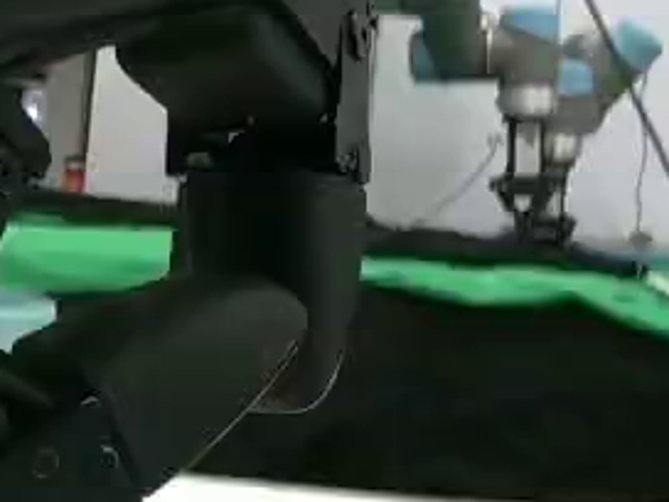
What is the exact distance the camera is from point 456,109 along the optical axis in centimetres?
172.7

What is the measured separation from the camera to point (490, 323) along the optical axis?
81.8 cm

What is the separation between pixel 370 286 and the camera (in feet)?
2.682

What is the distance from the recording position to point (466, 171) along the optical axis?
5.653ft

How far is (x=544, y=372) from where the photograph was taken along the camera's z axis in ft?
2.675

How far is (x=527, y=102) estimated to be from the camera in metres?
1.290

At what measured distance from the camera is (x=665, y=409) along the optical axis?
812 mm

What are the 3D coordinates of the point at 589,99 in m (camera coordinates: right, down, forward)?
(0.330, -0.199, 1.312)

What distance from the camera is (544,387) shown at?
81.5cm

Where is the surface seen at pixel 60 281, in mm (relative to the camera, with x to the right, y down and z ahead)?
(-257, 29, 888)

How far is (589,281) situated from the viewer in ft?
3.048
